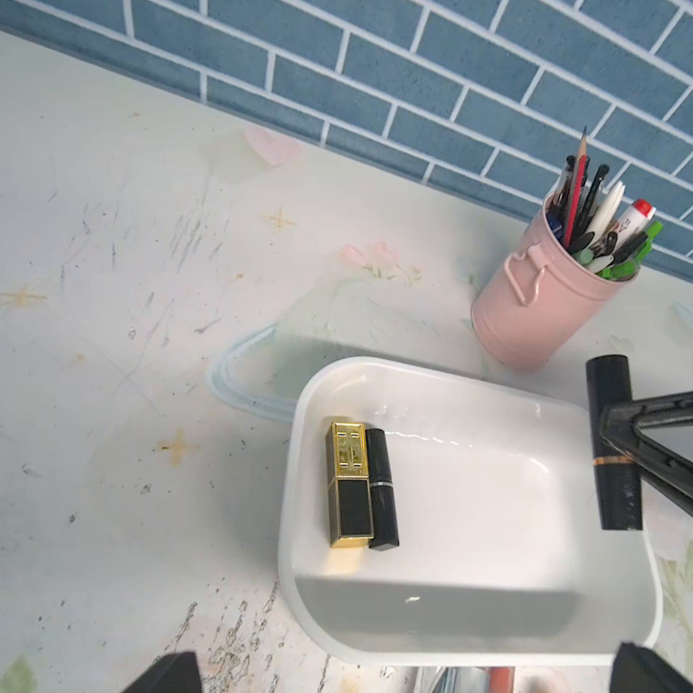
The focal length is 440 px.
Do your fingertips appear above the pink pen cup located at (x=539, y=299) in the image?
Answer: No.
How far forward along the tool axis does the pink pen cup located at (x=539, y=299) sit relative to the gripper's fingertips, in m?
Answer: Something like 0.294 m.
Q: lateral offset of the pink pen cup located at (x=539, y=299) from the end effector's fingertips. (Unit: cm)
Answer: 11.0 cm right, approximately.
